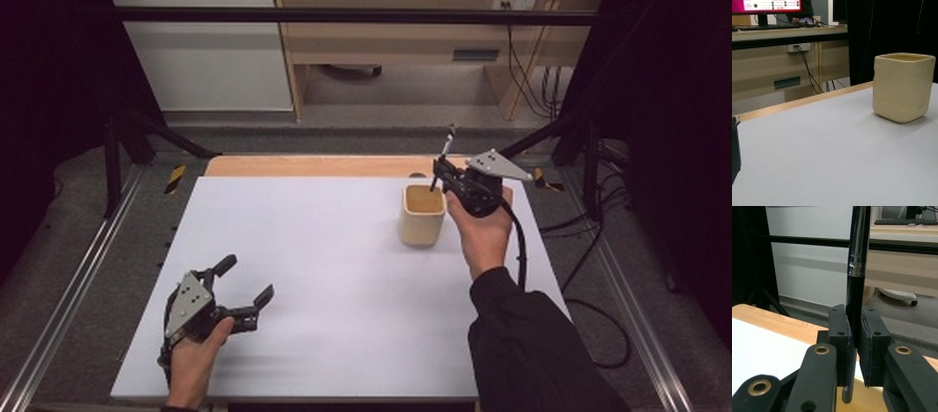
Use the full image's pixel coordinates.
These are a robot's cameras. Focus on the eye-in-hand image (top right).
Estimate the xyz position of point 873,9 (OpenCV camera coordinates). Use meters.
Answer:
(0.223, -0.553, 1.386)

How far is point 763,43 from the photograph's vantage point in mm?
1137

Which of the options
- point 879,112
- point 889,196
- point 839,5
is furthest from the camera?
point 839,5

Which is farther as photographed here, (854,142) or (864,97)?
(864,97)

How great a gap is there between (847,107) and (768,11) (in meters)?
1.523

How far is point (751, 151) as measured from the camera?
319mm

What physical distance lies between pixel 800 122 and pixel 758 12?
5.092ft

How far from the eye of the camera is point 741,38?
122.8cm

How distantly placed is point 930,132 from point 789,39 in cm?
101.6

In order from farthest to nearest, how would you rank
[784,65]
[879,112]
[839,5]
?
[839,5] → [784,65] → [879,112]

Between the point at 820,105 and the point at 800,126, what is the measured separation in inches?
4.30

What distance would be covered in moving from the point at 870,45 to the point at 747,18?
1.200 metres

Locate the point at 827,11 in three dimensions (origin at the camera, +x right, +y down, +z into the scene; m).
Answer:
(-0.103, -1.142, 2.882)

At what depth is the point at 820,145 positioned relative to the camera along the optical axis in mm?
338

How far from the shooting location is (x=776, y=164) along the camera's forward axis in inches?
11.44

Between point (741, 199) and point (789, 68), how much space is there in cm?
144.3

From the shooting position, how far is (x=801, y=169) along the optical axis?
282 mm

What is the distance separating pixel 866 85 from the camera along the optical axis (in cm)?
71.6

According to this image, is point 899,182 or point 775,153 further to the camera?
point 775,153

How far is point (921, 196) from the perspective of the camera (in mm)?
240

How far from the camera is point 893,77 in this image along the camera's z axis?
1.274 ft

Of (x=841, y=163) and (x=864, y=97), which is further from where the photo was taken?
(x=864, y=97)

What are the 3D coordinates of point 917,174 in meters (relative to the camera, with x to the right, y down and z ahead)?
(0.097, 0.085, 0.274)
